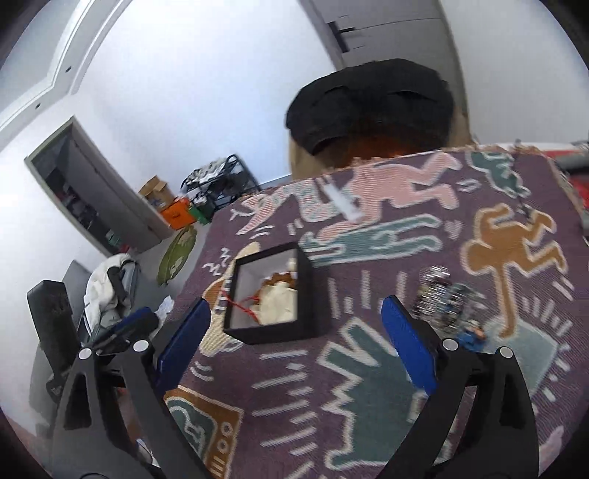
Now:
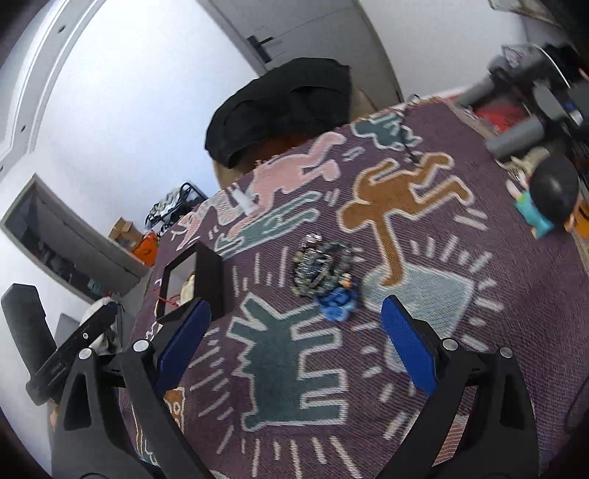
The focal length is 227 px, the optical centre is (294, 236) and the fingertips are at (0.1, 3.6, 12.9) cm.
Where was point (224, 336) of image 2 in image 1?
[315, 363]
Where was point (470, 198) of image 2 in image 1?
[564, 267]
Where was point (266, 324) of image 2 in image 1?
[377, 360]
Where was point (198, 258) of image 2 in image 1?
[297, 264]
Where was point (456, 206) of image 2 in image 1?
[555, 272]
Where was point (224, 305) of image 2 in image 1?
[316, 324]
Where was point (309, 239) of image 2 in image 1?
[436, 273]
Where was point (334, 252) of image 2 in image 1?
[463, 294]
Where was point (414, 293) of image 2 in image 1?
[520, 347]
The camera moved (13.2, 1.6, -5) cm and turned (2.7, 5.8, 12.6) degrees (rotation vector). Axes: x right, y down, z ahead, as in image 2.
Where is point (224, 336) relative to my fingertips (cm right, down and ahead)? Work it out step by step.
Same point in image 1: (315, 363)
Lens distortion: too large to triangulate
Depth by eye ≈ 28.4 cm
Right of the camera ≈ -9.8 cm
Down from the camera ≈ 14.1 cm
From the fingertips = (right, down, depth) − fingertips = (-9.8, 14.1, 28.4) − (0.1, 3.6, 12.9) = (-9.9, 10.5, 15.5) cm
If I closed now, would that point be between the fingertips? no
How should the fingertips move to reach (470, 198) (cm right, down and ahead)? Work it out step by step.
Same point in image 1: (564, 267)
Lens distortion: too large to triangulate
Depth by eye ≈ 20.6 cm
Right of the camera ≈ 20.7 cm
Down from the camera ≈ -4.4 cm
From the fingertips = (right, down, depth) − fingertips = (20.7, -4.4, 20.6) − (0.1, 3.6, 12.9) = (20.6, -8.0, 7.7) cm
If I closed now, would that point be between the fingertips? no
